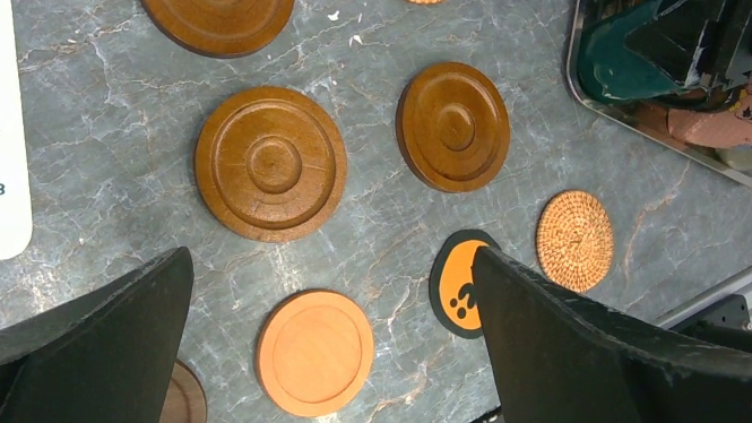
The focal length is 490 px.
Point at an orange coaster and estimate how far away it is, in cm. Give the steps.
Location: (314, 352)
Edges: (300, 415), (331, 291)
Size in the image = √((331 − 300)² + (415 − 291)²) = 128 px
Actual size ≈ 8.9 cm
Depth = focal length × actual size / size in the image = 490 × 8.9 / 128 = 34.1 cm
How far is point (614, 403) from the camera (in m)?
0.074
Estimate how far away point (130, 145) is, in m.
0.314
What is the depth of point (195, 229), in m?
0.328
